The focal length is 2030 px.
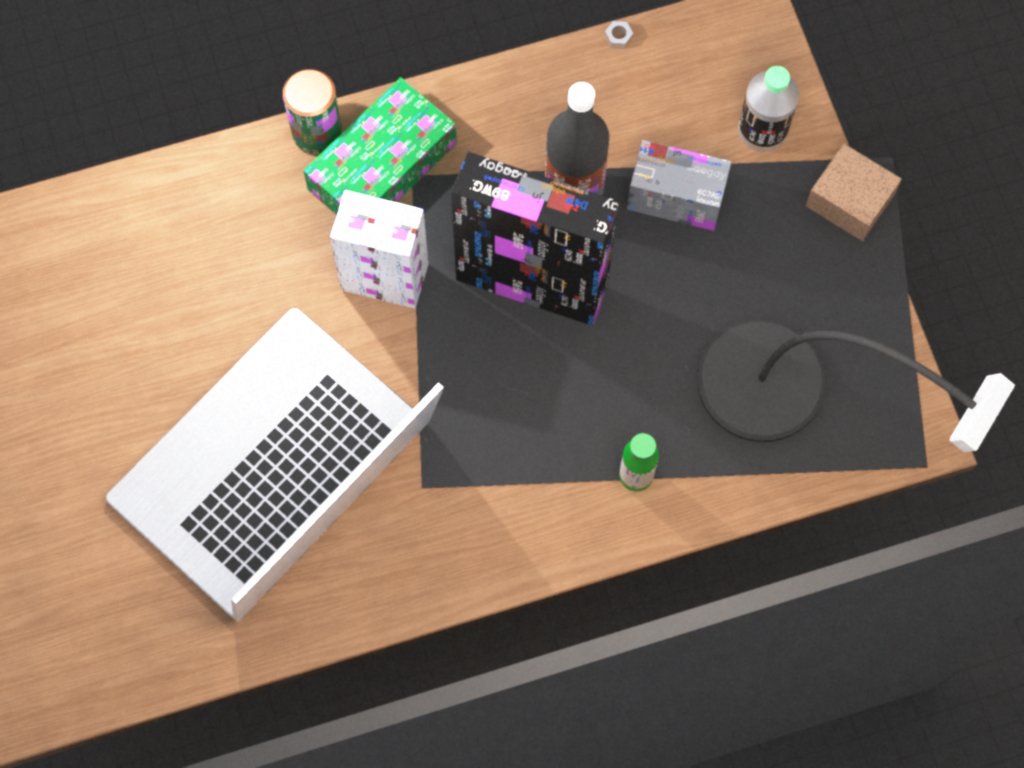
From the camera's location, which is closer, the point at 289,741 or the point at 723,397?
the point at 289,741

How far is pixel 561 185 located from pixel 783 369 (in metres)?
0.410

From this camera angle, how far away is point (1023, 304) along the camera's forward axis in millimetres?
3277

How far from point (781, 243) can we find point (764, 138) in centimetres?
13.8

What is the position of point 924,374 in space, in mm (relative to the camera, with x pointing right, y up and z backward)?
(455, 10, -2239)

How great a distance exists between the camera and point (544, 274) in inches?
97.55

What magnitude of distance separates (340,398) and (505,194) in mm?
373

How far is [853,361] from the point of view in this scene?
2.574 metres

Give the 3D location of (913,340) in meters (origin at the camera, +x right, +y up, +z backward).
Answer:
(0.511, 0.055, -2.585)

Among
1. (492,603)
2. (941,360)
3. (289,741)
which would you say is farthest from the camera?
(941,360)

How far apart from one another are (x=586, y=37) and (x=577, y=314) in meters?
0.406

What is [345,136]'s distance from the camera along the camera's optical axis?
2.603 m

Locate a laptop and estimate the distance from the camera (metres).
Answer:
[267, 462], 2.515 metres

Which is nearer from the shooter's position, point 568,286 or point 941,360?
point 568,286

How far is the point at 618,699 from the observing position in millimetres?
2184

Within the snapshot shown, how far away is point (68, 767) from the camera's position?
303.8cm

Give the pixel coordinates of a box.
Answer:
(678, 185)

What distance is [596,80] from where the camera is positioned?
269.8 centimetres

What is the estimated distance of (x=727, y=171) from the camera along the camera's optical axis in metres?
2.572
